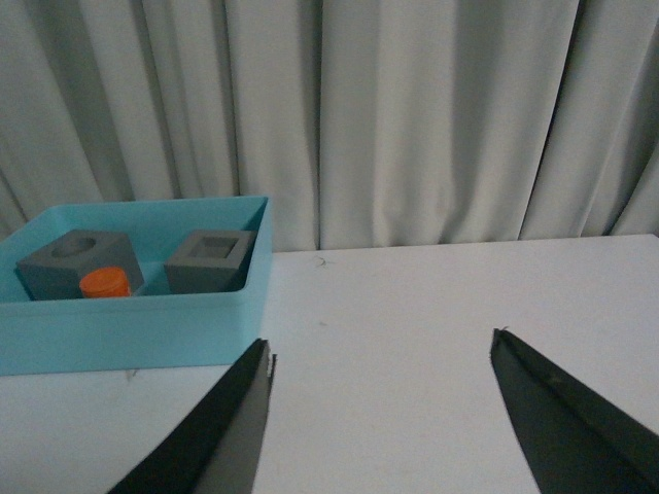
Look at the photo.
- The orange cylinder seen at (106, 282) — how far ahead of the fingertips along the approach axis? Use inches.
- Approximately 11.7 inches.
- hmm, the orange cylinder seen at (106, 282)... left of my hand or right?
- Left, that's it.
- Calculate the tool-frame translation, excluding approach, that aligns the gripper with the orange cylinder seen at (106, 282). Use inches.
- Move 10.1 inches left and 7.3 inches down.
